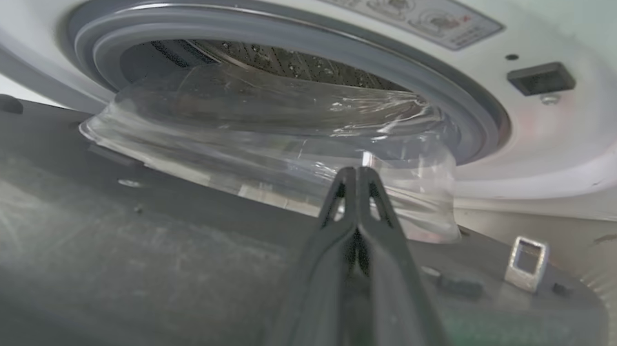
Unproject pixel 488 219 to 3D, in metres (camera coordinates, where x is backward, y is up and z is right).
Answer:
(-0.597, -0.087, 0.330)

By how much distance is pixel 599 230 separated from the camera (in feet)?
1.554

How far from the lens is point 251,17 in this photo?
0.156 meters

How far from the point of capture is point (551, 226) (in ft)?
1.716

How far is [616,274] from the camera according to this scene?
0.447 meters

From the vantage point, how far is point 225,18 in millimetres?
160

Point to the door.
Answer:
(85, 243)

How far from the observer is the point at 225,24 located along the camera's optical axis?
0.163 meters

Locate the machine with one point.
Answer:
[602, 140]

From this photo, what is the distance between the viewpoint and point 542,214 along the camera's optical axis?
52.8 cm

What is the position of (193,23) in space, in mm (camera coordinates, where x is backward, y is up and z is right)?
(-169, 73, -55)

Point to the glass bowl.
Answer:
[257, 133]

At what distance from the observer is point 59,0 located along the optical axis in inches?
7.30
